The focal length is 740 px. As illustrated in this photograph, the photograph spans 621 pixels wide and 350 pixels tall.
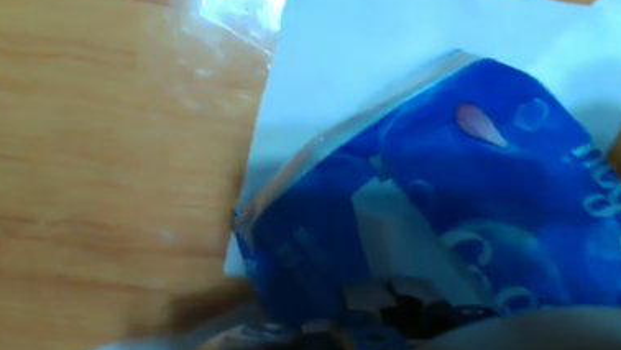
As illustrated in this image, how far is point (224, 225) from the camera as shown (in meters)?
0.262

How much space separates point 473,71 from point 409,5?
4.8 centimetres

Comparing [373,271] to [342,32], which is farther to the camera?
[342,32]

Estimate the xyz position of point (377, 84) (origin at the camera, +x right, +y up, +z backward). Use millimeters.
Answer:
(23, 31, -256)

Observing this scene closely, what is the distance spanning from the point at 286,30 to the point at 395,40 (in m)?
0.037

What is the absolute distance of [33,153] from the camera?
25.5cm

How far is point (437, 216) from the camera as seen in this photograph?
221mm

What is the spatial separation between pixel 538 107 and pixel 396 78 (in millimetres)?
50

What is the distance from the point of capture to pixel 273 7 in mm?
251

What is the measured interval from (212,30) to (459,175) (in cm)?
9.6

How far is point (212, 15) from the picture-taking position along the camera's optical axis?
251 millimetres

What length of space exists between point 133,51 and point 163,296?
3.42 inches

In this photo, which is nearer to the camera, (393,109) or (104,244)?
(393,109)

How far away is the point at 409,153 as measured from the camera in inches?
8.52

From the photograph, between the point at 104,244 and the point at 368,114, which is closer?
the point at 368,114

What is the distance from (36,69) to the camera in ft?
0.822

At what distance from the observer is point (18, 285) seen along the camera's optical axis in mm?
261

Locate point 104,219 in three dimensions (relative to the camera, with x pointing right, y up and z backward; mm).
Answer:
(-73, -16, -259)

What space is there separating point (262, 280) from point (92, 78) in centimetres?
9.2

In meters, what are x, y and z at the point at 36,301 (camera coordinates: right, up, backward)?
(-0.097, -0.045, -0.262)

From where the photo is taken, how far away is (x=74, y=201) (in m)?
0.258
